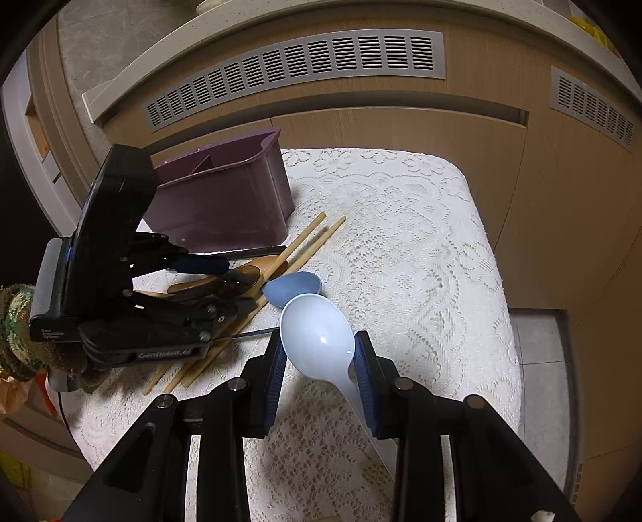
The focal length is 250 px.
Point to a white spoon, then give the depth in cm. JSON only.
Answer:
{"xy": [317, 337], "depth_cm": 10.7}

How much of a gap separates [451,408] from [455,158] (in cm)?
40.0

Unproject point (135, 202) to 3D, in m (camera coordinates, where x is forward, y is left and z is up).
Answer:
(0.081, 0.079, 0.030)

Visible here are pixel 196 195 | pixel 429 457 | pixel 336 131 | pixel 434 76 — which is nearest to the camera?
pixel 429 457

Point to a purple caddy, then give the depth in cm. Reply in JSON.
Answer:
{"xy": [225, 205], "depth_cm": 22.3}

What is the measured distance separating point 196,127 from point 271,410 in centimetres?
52.2

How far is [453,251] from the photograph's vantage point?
8.42 inches

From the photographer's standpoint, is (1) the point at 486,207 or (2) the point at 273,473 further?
(1) the point at 486,207

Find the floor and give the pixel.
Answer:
[537, 349]

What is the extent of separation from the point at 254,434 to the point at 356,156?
38.7 centimetres

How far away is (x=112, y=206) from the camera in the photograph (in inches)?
2.89

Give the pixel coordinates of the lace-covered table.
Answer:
(401, 240)

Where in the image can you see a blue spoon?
[295,291]

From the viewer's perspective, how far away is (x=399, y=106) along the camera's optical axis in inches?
12.01

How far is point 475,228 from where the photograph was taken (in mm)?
229

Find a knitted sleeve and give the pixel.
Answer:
(15, 333)

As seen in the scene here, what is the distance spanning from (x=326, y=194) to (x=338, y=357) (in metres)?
0.26

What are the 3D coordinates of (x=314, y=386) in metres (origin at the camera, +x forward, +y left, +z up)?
(0.160, 0.003, -0.079)

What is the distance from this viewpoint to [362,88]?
29.2 cm

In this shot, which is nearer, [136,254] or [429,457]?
[429,457]

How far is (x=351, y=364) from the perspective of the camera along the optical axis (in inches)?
4.10

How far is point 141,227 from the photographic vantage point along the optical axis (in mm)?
376

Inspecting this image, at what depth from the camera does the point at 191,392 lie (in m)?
0.17
